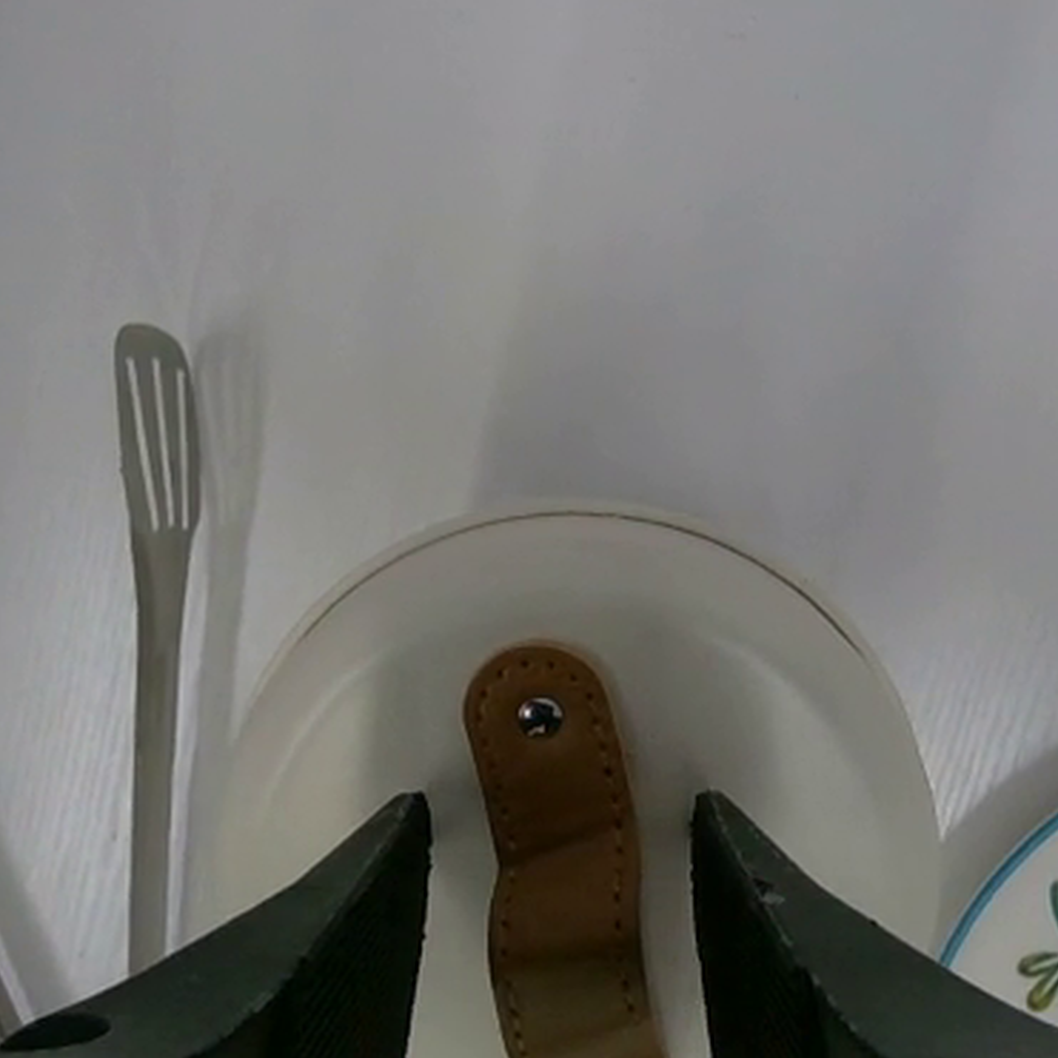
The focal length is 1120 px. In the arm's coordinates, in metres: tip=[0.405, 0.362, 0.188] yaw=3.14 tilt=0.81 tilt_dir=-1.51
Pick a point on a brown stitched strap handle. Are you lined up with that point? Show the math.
Brown stitched strap handle: at (566, 959)
Going straight down, the gripper lands at: (554, 808)
Gap right in the image ≈ 0.002 m
Gap up in the image ≈ -0.020 m
Image right, in the arm's axes = (cos(yaw), sin(yaw)) = (cos(3.14), sin(3.14)) = (-1.000, 0.002)
Image up, in the arm's axes = (-sin(yaw), cos(yaw)) = (-0.002, -1.000)
Move = gap right × image right + gap up × image up = 0.002 × (-1.000, 0.002) + (-0.020) × (-0.002, -1.000) = (-0.002, 0.020) m
New position = tip + move = (0.405, 0.362) + (-0.002, 0.020) = (0.403, 0.382) m
Length of the move = √((-0.002)² + 0.020²) = 0.02010 m
Lined up (within 0.02 m)? 0.02010 ≥ 0.02, so no
